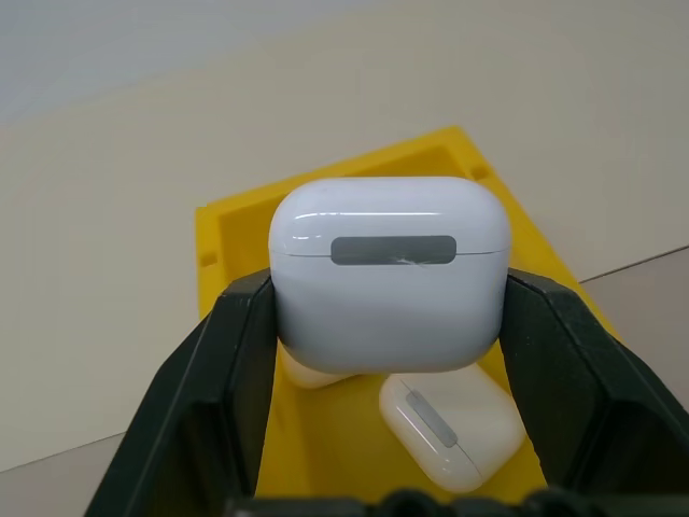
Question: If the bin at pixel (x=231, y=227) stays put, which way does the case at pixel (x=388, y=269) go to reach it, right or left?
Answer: left

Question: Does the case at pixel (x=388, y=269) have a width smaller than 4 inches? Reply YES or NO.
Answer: YES.

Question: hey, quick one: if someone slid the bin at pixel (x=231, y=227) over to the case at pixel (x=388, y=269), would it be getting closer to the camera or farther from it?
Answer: closer

